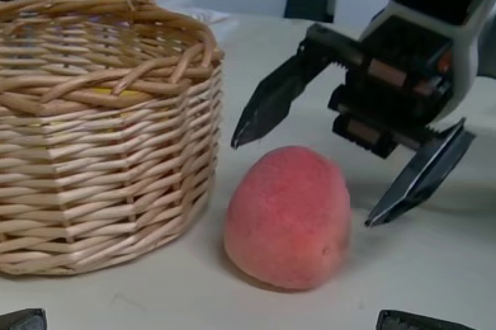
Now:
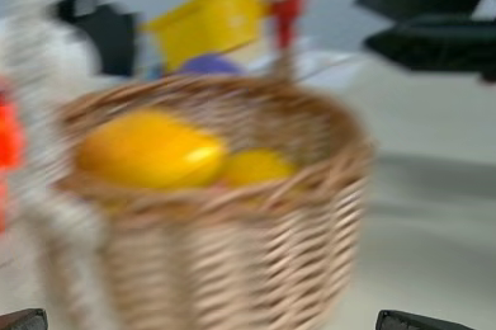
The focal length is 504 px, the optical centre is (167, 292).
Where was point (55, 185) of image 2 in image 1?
out of view
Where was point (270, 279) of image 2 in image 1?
[128, 174]
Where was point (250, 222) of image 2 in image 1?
[100, 110]
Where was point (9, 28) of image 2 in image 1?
out of view
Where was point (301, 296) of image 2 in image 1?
[161, 194]
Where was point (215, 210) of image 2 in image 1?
[62, 95]
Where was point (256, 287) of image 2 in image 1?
[114, 182]
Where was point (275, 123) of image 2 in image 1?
[138, 50]
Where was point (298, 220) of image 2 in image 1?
[149, 111]
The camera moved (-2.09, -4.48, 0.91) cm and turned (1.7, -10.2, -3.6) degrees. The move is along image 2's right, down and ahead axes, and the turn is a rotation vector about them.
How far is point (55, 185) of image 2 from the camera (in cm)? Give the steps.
Same point in image 1: out of view, so can't triangulate
Depth by eye: about 22.5 cm
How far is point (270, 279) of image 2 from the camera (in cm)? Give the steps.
Same point in image 1: (128, 174)
Lens distortion: small
Corrected for the turn = (128, 174) rotated by (-1.7, 10.2, 3.6) degrees = (225, 190)
Disparity in y = 190 - 279 = -89 px
Pixels from centre = 190 - 292 = -102 px
Depth = (focal length * move down - pixels from centre * move ahead) / disparity = (504 * (-4.48) - (-102) * 0.91) / (-89) = (-2257.92 - (-92.82)) / (-89) = -2165.1 / (-89) = 24.3 cm
